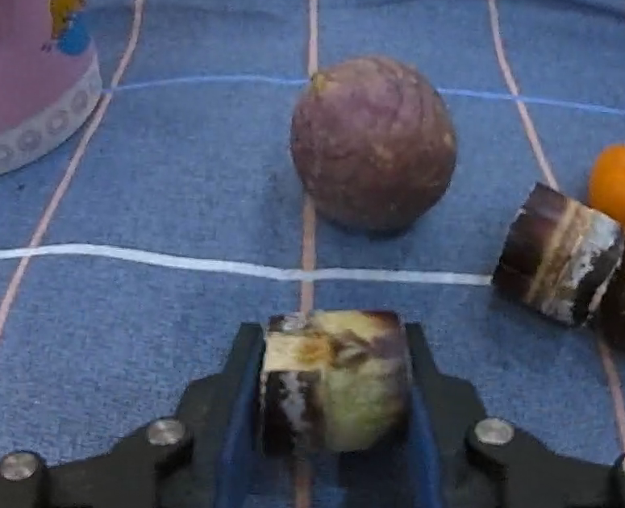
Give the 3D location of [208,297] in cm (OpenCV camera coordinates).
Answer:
(-2.9, 1.2, 13.5)

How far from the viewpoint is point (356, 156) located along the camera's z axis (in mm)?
121

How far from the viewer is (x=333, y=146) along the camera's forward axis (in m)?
0.122

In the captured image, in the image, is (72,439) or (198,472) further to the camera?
(72,439)

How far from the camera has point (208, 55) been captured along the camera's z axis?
0.678 ft

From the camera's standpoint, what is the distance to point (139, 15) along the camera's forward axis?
21.8cm

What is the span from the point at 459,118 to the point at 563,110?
55mm

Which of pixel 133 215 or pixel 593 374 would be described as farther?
pixel 133 215

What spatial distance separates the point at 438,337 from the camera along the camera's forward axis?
133 mm

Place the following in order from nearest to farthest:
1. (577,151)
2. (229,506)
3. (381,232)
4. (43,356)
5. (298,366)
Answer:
(229,506) → (298,366) → (43,356) → (381,232) → (577,151)

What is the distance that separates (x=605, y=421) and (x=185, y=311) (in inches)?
4.80

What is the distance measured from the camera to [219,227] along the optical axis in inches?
5.94

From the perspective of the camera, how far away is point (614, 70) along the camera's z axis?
0.213 meters

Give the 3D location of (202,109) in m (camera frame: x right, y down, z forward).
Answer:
(-0.043, -0.056, 0.185)

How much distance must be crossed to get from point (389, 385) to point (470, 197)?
91 millimetres

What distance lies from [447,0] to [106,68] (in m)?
0.170

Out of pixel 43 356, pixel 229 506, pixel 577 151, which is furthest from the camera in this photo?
pixel 577 151

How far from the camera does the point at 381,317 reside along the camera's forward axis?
106 mm

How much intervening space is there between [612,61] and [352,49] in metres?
0.143

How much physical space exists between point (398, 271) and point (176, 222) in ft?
0.230

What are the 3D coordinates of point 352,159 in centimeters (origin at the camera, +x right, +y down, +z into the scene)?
(1.0, -2.4, 12.2)

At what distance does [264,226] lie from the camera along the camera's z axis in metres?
0.152
